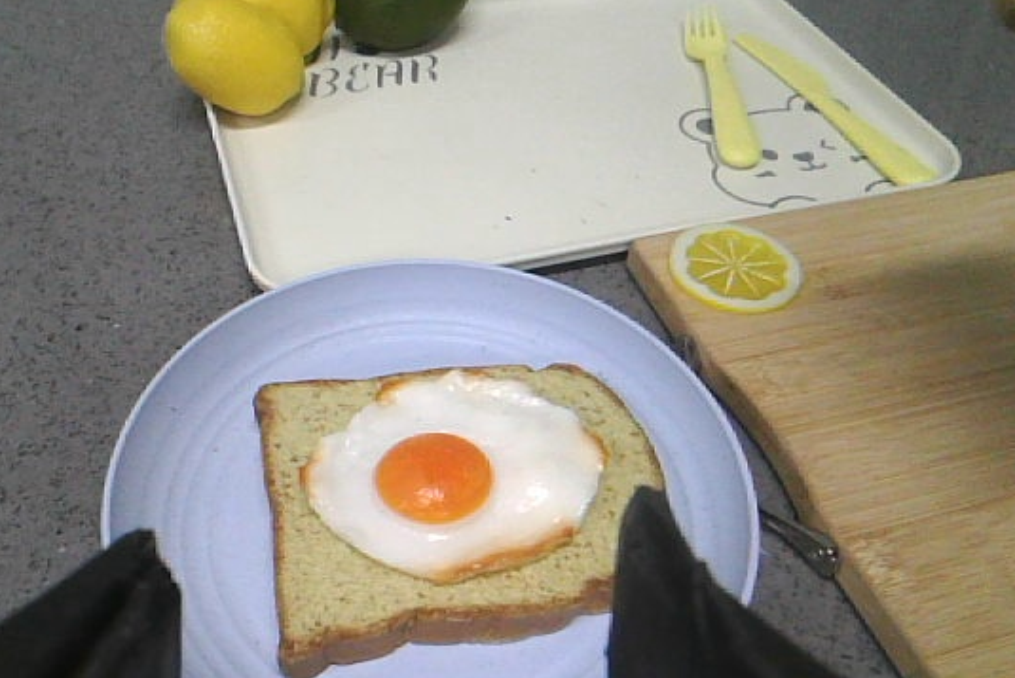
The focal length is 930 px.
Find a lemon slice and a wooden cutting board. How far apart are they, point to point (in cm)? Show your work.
Lemon slice: pixel (740, 270), depth ≈ 41.5 cm
Wooden cutting board: pixel (875, 388), depth ≈ 37.4 cm
Difference across the image ≈ 6.5 cm
Depth difference = 41.5 − 37.4 = 4.1 cm
Straight-line distance = √(difference across the image² + depth difference²) = √(6.5² + 4.1²) = 7.7 cm
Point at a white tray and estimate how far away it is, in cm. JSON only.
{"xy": [541, 141], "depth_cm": 51.4}
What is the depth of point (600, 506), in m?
0.32
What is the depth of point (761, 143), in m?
0.51
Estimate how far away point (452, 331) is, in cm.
40.1
